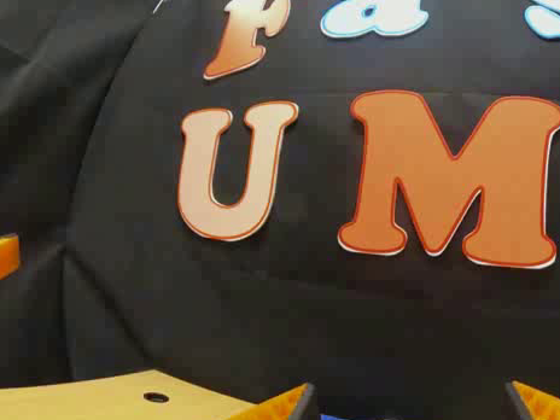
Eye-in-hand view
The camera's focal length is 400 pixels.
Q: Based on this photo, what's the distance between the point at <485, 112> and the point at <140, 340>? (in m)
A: 0.867 m
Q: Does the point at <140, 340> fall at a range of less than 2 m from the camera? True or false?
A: true
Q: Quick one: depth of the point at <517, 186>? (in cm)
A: 47.3 cm
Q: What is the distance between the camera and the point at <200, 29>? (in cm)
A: 93.7 cm
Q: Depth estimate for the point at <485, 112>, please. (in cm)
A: 51.9 cm
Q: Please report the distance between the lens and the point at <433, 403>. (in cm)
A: 51.1 cm
